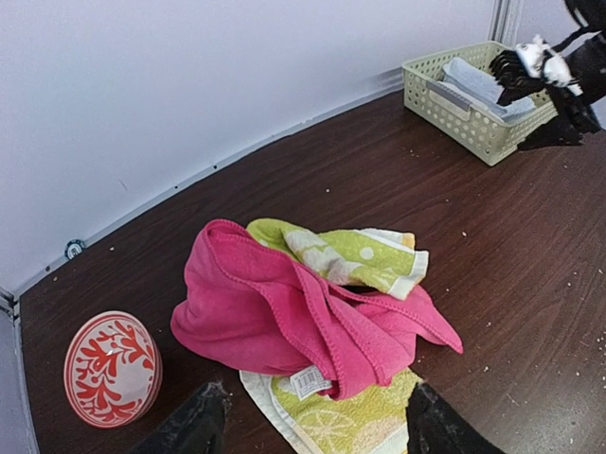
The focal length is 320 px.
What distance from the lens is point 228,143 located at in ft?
1.547

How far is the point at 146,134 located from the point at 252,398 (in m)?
0.358

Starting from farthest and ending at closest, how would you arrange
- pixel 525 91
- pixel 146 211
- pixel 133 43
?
pixel 146 211
pixel 133 43
pixel 525 91

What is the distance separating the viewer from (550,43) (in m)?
0.503

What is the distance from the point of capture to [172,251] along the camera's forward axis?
1.228 feet

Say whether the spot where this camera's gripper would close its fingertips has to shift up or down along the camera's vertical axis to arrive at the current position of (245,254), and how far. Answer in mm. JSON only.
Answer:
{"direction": "up", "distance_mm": 37}

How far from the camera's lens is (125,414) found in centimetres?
23.4

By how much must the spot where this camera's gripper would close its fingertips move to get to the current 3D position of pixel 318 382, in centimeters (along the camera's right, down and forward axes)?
(0.5, 6.5, 14.5)

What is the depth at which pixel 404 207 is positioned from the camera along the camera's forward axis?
37.9 centimetres

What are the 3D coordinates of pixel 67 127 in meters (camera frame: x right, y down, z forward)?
(-0.308, -0.138, 0.306)

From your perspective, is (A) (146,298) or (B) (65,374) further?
(A) (146,298)

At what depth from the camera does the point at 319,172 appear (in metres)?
0.425

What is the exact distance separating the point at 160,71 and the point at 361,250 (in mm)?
331

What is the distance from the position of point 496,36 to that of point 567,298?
68.4cm

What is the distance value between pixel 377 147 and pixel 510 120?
0.220 meters

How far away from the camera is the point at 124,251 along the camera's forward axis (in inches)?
15.04

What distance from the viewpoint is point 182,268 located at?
359 mm

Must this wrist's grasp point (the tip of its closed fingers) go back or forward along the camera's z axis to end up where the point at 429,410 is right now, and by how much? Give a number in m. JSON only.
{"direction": "back", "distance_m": 0.019}

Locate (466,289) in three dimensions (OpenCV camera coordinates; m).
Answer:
(0.165, 0.057, 0.308)

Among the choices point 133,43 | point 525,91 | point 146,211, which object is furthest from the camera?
point 146,211

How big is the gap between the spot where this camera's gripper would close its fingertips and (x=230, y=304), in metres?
0.176

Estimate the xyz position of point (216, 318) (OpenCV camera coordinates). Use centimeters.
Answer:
(-8.2, 7.1, 26.3)

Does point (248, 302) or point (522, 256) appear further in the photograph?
point (522, 256)

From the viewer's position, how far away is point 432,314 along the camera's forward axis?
25.6 centimetres

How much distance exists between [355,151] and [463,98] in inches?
6.83

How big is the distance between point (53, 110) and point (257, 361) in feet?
1.234

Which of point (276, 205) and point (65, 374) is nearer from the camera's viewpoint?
point (65, 374)
